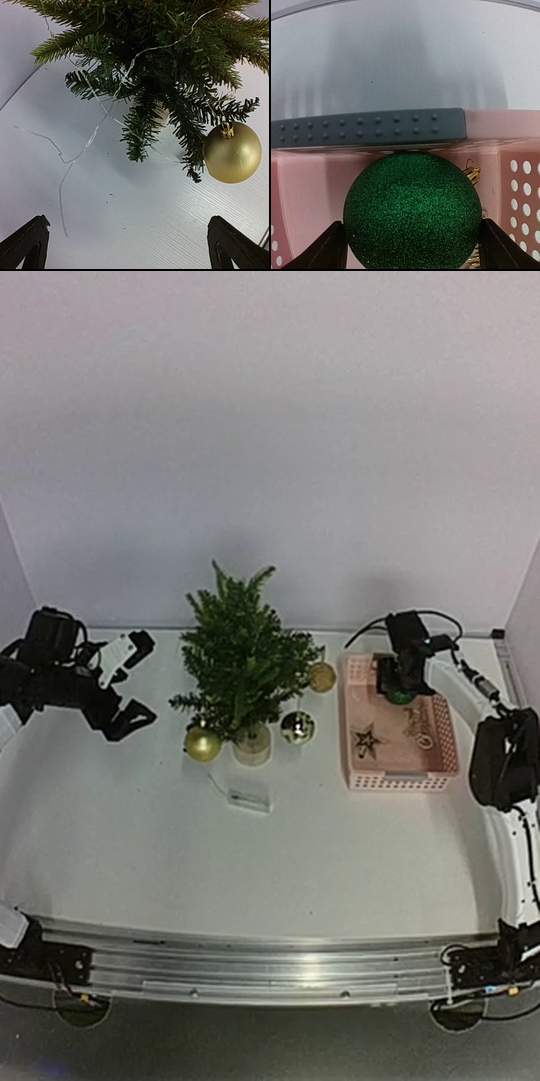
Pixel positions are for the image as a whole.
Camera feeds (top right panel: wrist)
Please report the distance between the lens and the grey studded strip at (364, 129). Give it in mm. 66 mm
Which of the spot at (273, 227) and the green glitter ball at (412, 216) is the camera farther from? the spot at (273, 227)
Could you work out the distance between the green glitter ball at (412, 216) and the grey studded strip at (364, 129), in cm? 4.5 cm
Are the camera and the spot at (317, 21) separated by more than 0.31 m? nope
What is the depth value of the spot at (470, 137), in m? 0.065 m
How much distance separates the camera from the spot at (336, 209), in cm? 14.2 cm
